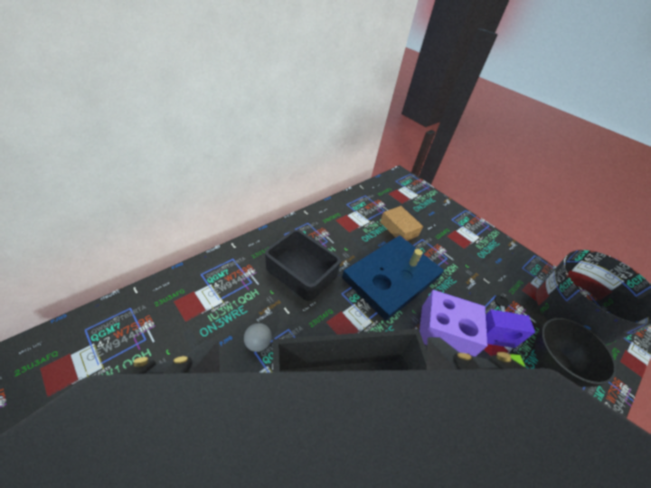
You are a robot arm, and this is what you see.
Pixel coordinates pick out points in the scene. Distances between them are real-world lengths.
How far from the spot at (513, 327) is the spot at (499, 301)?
11.5 cm
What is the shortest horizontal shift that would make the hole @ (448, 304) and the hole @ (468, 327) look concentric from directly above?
4.7 cm
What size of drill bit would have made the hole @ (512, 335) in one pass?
3.0 cm
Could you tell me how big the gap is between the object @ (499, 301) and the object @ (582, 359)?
5.8 cm
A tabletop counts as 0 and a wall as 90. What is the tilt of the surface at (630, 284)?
86 deg
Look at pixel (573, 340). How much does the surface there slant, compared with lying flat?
66 deg
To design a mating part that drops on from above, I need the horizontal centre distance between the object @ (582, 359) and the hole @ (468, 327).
17.7 cm
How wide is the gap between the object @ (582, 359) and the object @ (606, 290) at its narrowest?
1.6 cm
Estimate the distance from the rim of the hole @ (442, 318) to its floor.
2.1 cm
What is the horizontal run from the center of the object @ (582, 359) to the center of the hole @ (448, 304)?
20.8 cm
